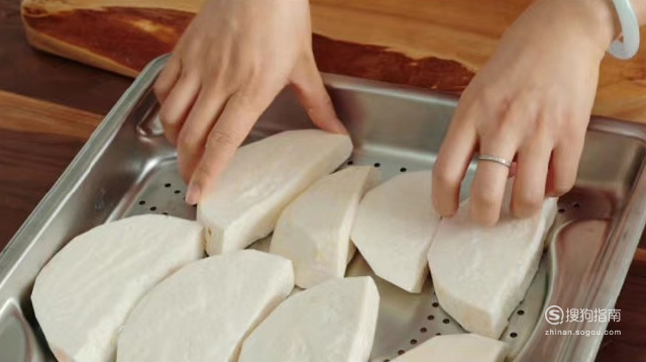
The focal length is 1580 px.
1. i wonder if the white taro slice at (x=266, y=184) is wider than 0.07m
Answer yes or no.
no
